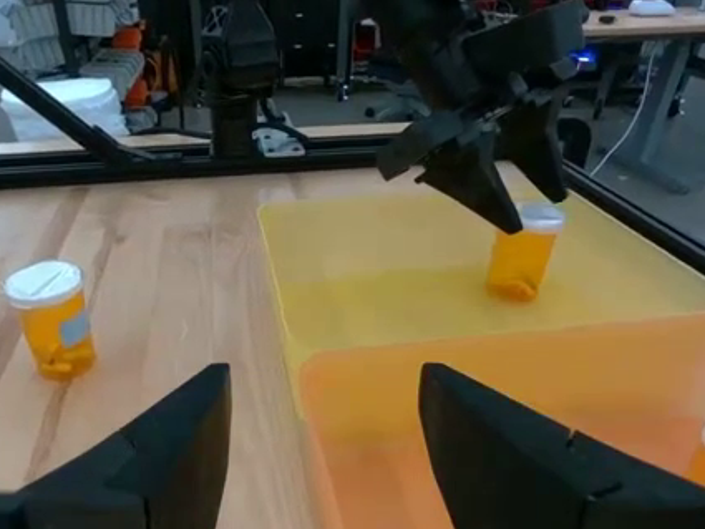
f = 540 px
Could you work out how far sideways the hand must move to line up with the loose bottles, in centimeters? A rough figure will do. Digits only. Count right as positive. -14
With 13 cm more along my pointing direction, would I still be short of the loose bottles? yes
